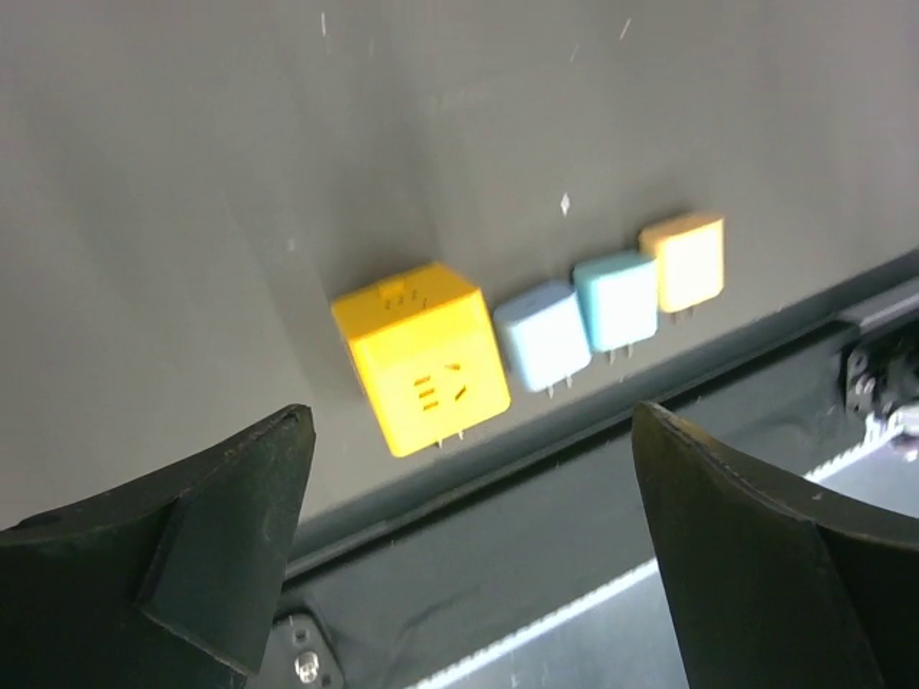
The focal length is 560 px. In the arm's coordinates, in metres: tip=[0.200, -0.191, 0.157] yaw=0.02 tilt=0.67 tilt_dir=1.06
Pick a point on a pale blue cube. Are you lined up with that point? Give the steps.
Pale blue cube: at (537, 326)
Going straight down, the gripper lands at: (393, 335)
Error right in the picture ≈ 0.083 m
Error up in the picture ≈ -0.014 m
Picture right, in the arm's axes = (cos(yaw), sin(yaw)) = (cos(0.02), sin(0.02)) = (1.000, 0.020)
Picture up, in the arm's axes = (-sin(yaw), cos(yaw)) = (-0.020, 1.000)
Move = error right * picture right + error up * picture up = 0.083 * (1.000, 0.020) + (-0.014) * (-0.020, 1.000) = (0.083, -0.012) m
Goal = tip + move = (0.200, -0.191) + (0.083, -0.012) = (0.283, -0.203) m
Distance to move = sqrt(0.083^2 + (-0.012)^2) = 0.084 m
Lined up (within 0.02 m)? 0.084 >= 0.02, so no
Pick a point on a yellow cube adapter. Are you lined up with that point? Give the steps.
Yellow cube adapter: at (417, 329)
Going straight down, the gripper lands at: (393, 335)
Error right in the picture ≈ 0.010 m
Error up in the picture ≈ 0.001 m
Picture right, in the arm's axes = (cos(yaw), sin(yaw)) = (cos(0.02), sin(0.02)) = (1.000, 0.020)
Picture up, in the arm's axes = (-sin(yaw), cos(yaw)) = (-0.020, 1.000)
Move = error right * picture right + error up * picture up = 0.010 * (1.000, 0.020) + 0.001 * (-0.020, 1.000) = (0.010, 0.001) m
Goal = tip + move = (0.200, -0.191) + (0.010, 0.001) = (0.210, -0.190) m
Distance to move = sqrt(0.010^2 + 0.001^2) = 0.010 m
Lined up (within 0.02 m)? 0.010 < 0.02, so yes
